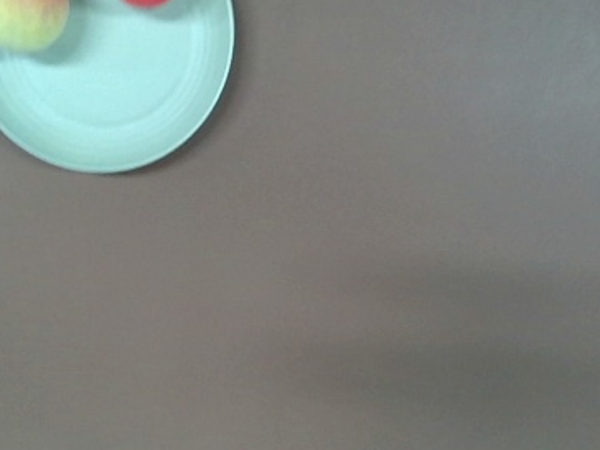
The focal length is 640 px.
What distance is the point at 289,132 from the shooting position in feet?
1.830

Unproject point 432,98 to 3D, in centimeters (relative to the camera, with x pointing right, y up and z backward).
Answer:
(11.1, 10.8, -56.5)

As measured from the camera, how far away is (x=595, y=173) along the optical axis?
1.945ft

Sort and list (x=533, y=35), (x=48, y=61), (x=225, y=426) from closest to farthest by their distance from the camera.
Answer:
1. (x=48, y=61)
2. (x=533, y=35)
3. (x=225, y=426)

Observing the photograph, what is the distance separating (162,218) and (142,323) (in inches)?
4.00

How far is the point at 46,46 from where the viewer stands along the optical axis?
0.517 m

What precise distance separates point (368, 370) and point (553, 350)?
0.171m

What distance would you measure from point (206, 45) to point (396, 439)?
1.327ft

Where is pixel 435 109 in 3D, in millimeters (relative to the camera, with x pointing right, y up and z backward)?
(114, 99, -568)

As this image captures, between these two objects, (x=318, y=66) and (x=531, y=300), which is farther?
(x=531, y=300)

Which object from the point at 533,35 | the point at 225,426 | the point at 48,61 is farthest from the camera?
the point at 225,426

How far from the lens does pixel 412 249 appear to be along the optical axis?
1.933 ft

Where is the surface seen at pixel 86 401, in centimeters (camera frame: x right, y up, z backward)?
(-20.4, -16.9, -58.6)

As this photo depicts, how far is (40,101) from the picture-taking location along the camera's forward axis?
0.524m

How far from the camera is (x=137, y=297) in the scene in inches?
22.51

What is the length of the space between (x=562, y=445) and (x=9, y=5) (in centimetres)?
62.5

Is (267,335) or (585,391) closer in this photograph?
(267,335)

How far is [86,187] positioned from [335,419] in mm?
319

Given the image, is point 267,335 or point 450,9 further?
point 267,335

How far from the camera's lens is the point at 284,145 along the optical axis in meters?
0.560

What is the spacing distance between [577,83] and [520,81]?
4.9cm

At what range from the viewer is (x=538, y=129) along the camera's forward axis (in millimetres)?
580

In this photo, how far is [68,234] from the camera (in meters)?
0.555
